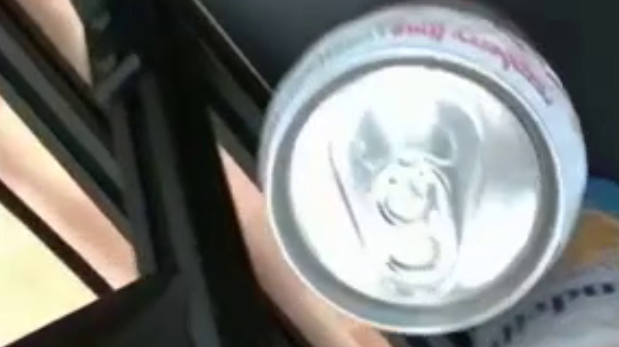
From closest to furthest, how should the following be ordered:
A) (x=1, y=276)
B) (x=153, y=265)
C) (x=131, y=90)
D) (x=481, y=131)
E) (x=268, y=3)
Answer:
(x=481, y=131) → (x=153, y=265) → (x=131, y=90) → (x=268, y=3) → (x=1, y=276)

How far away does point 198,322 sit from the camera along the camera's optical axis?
0.149 meters

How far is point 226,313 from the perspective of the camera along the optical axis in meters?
0.151

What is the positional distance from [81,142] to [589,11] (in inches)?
6.92

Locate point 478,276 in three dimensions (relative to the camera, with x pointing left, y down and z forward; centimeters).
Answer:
(-3.1, 1.9, 12.5)

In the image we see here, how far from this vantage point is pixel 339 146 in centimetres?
12.4

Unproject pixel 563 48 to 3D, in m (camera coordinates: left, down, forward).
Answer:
(-0.082, -0.040, 0.223)

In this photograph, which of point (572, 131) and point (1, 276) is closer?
point (572, 131)

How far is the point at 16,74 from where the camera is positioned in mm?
248

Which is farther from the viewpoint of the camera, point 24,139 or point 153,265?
point 24,139

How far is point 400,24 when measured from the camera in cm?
12.3

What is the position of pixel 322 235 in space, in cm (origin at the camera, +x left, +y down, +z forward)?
(-0.3, 1.1, 12.8)

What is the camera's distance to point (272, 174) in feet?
0.419

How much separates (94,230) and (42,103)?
53 millimetres

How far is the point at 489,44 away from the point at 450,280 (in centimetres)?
4.2

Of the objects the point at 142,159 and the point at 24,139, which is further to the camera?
the point at 24,139

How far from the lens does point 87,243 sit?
27.4 cm

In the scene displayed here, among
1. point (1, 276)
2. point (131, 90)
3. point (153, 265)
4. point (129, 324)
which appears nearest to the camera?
point (129, 324)

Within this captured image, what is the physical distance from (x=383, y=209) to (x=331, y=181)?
0.035 ft

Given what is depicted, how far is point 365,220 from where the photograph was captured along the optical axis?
125 mm

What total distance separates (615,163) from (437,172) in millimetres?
135

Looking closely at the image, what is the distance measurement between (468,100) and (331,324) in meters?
0.157

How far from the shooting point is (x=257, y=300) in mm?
160
